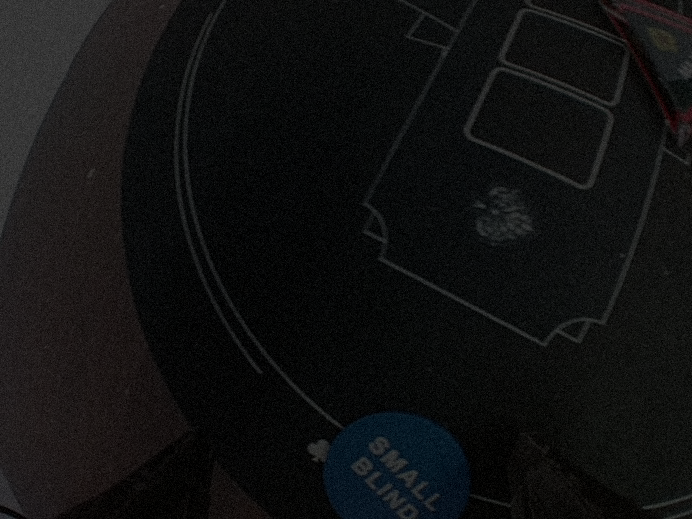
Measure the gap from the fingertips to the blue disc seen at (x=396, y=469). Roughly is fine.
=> 20 mm
